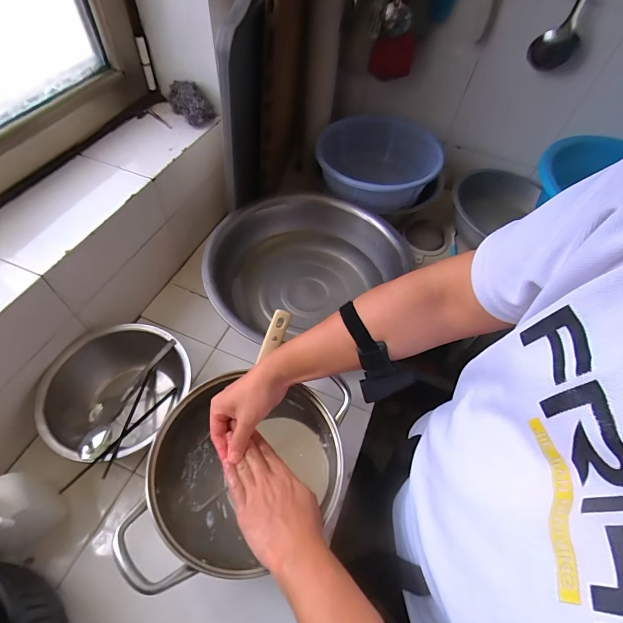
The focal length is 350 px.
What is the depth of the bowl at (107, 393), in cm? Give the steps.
Endpoints: (37, 391), (189, 391)
Real size ~ 25.4 cm
Size in pixels = 189 - 37 = 152 px
Depth = focal length * real size / size in pixels = 350 * 25.4 / 152 = 58.5 cm
